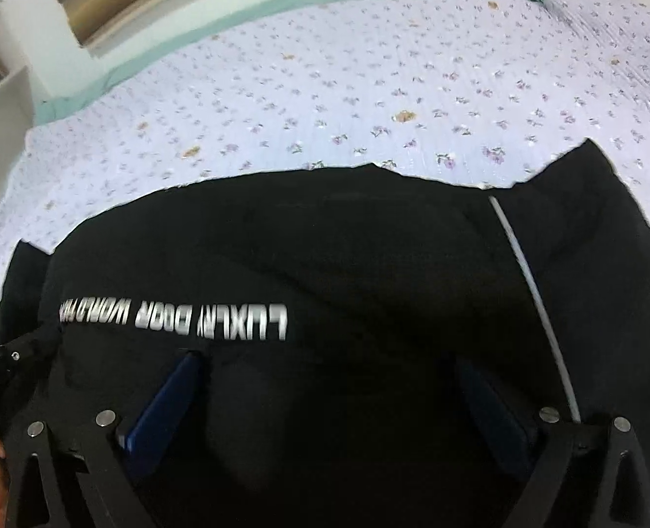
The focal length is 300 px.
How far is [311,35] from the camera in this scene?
1.289 feet

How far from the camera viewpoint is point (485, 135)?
204 millimetres

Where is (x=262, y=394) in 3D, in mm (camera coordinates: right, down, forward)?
(-23, 47, 101)

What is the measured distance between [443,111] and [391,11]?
13.81 inches

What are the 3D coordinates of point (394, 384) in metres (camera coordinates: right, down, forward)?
(0.025, 0.043, 0.101)

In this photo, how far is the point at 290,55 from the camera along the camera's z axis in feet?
1.206

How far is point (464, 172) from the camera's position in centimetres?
18.9

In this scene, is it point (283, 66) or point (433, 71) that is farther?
point (283, 66)

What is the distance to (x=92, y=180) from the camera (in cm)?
33.4

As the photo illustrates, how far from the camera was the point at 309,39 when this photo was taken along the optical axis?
1.267 ft

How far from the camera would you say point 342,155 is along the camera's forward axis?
225mm

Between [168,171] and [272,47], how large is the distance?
0.975 ft

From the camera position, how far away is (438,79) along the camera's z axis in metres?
0.262

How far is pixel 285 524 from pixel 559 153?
28.4 centimetres

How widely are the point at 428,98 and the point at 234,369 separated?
276mm

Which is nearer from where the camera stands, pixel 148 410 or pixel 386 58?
pixel 148 410

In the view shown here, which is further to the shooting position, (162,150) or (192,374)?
(162,150)

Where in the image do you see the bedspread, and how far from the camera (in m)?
(381, 78), 0.283 m
